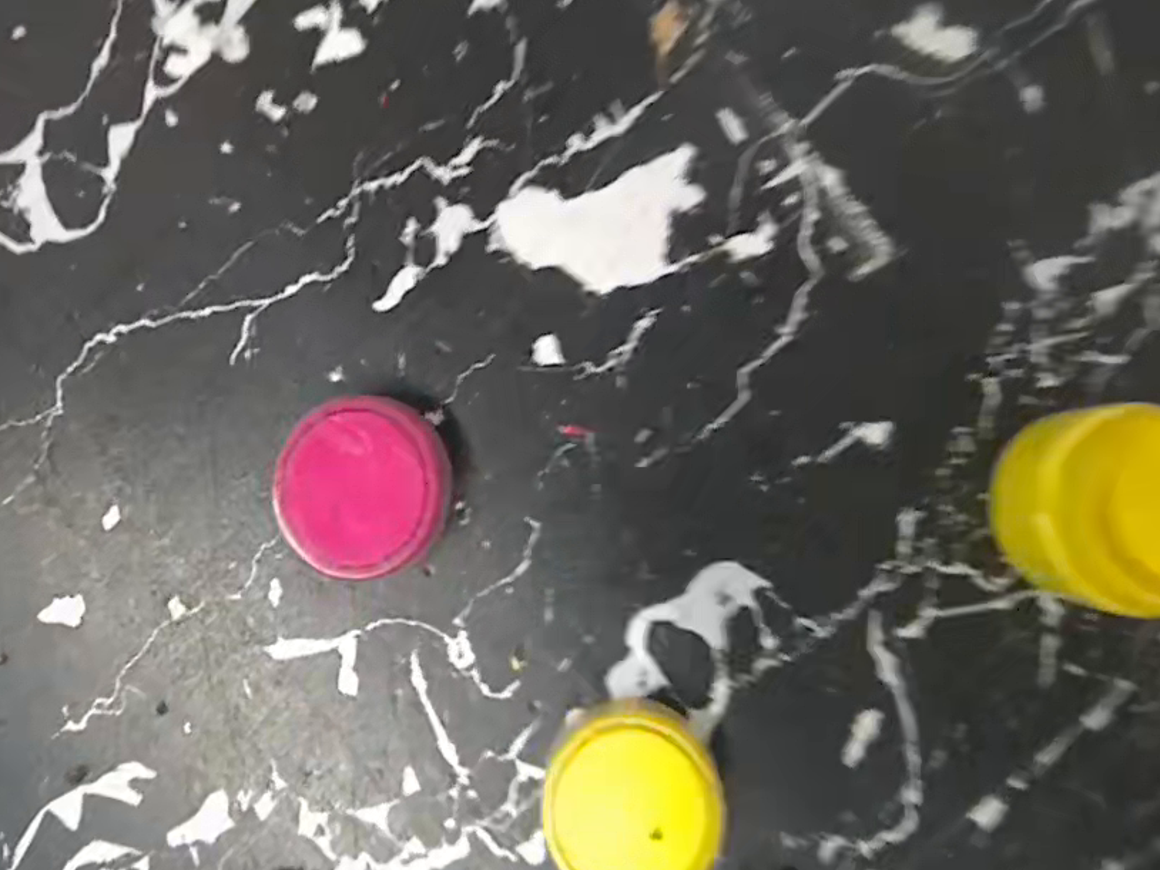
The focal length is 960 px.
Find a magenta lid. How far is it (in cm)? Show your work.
Position in the image: (364, 474)
Opposite edges: (272, 487), (451, 487)
Apparent size = 451 - 272 = 179 px
Real size: about 3.4 cm
Depth = focal length * real size / apparent size = 960 * 3.4 / 179 = 18.2 cm
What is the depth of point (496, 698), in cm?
18.6
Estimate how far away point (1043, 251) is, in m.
0.182
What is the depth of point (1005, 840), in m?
0.176
